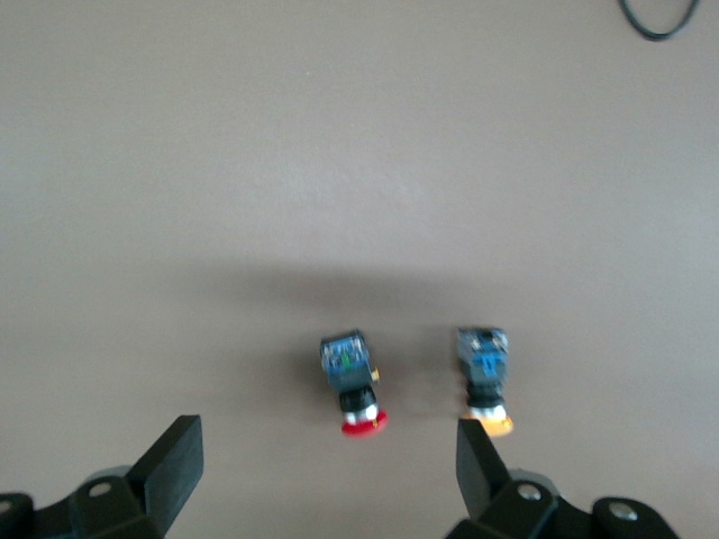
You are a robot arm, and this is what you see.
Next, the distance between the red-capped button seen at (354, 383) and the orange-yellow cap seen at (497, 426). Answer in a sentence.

Measured in 3D, the distance from the red-capped button seen at (354, 383) to the orange-yellow cap seen at (497, 426) is 4.5 inches.

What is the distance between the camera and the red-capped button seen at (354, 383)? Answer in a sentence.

In this image, the depth of the red-capped button seen at (354, 383) is roughly 13.2 inches.

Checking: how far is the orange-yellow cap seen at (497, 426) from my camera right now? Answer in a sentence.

The orange-yellow cap seen at (497, 426) has a depth from the camera of 13.2 inches.

